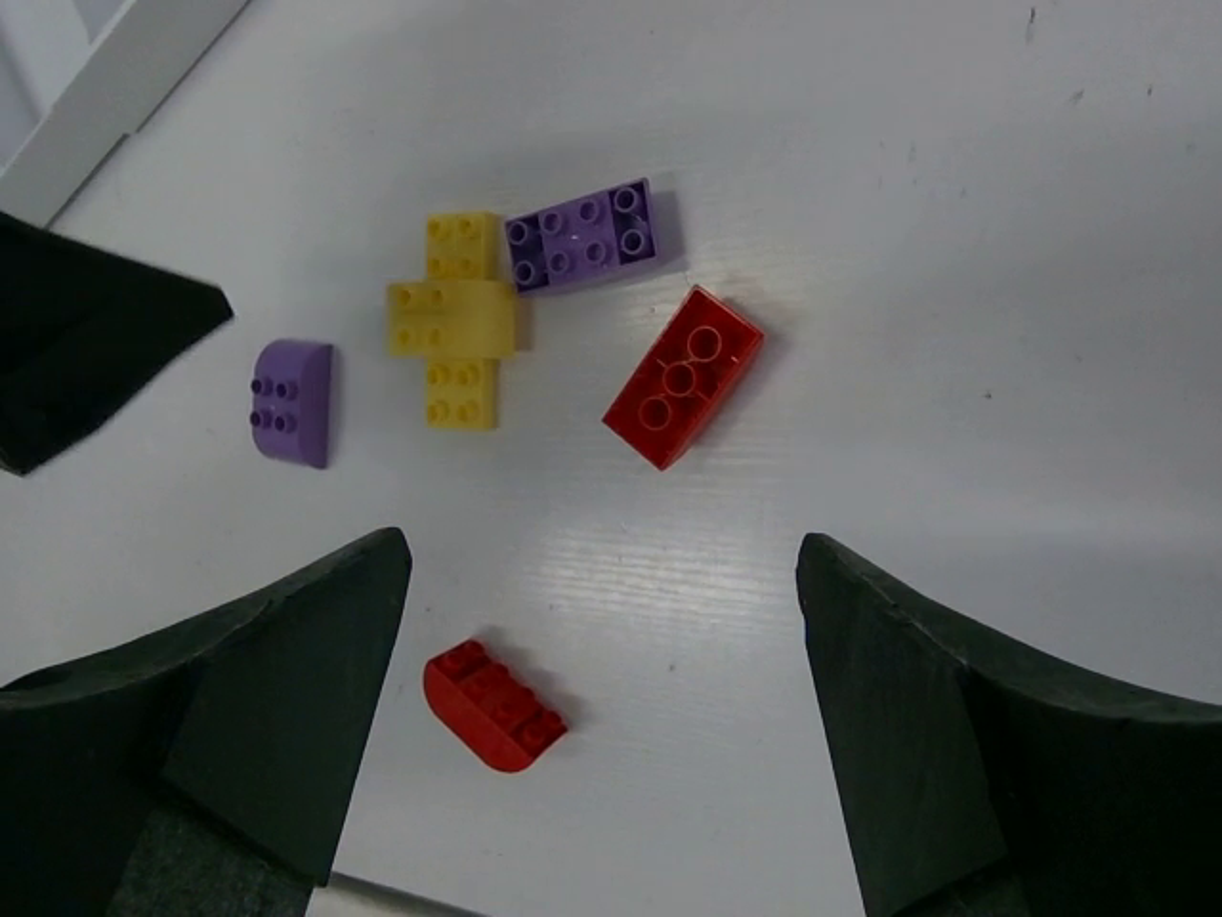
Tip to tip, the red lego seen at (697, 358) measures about 6.3 centimeters.
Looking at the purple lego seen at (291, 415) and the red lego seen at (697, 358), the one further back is the purple lego.
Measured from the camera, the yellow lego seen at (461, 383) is 32.7 centimeters away.
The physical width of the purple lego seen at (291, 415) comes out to 3.7 centimeters.
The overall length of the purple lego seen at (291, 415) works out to 5.8 centimeters.
